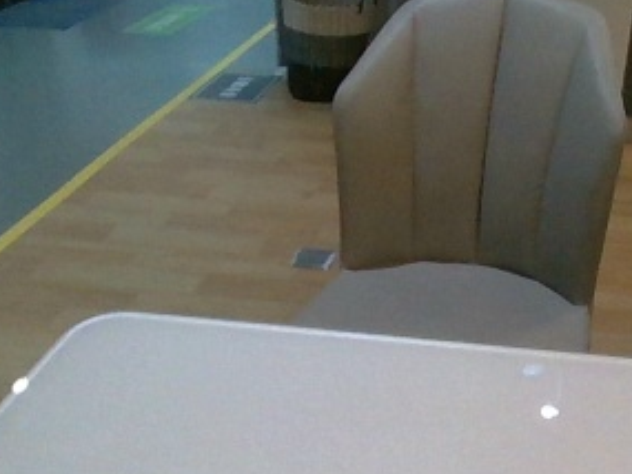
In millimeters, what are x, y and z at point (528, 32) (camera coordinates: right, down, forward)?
(337, -322, 1409)

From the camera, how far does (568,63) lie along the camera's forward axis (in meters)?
1.371

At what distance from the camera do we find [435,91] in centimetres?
149.9

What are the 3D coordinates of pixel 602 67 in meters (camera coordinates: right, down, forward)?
(0.431, -0.256, 1.326)

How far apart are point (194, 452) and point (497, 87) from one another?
97.6 cm

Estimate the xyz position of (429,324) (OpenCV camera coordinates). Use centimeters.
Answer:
(18.4, 14.2, 142.5)

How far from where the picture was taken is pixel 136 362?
80.1 centimetres

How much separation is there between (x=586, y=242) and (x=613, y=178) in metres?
0.117

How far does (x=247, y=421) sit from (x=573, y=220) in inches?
33.88

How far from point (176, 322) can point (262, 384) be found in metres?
0.137

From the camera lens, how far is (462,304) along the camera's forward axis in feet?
4.828

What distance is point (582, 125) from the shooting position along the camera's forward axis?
1.358 meters

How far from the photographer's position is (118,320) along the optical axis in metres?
0.866

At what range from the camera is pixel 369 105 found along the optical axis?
148.0 cm

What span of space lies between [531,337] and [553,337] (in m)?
0.035

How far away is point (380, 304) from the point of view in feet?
4.885

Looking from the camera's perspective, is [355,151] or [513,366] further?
[355,151]

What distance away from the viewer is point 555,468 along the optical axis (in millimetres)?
640

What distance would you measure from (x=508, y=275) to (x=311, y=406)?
2.963 ft
